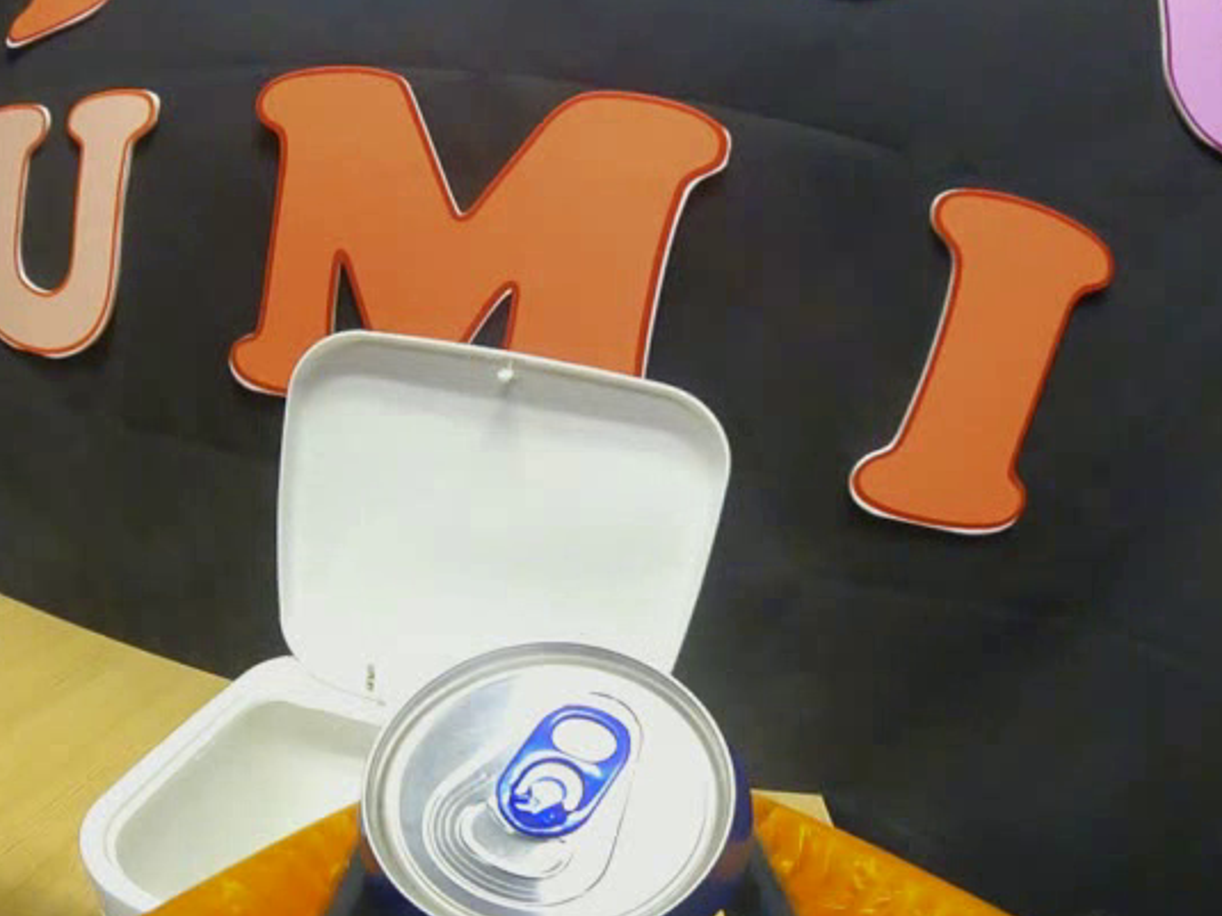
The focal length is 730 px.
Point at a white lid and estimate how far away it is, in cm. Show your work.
Pixel: (499, 478)
Edges: (282, 502), (705, 560)
Span in pixels = sqrt((705 - 282)^2 + (560 - 502)^2) = 427 px
Physical span ≈ 18.9 cm
Depth = focal length * physical span / span in pixels = 730 * 18.9 / 427 = 32.3 cm
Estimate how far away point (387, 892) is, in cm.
10.7
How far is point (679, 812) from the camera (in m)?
0.115
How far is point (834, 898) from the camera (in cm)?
9.5
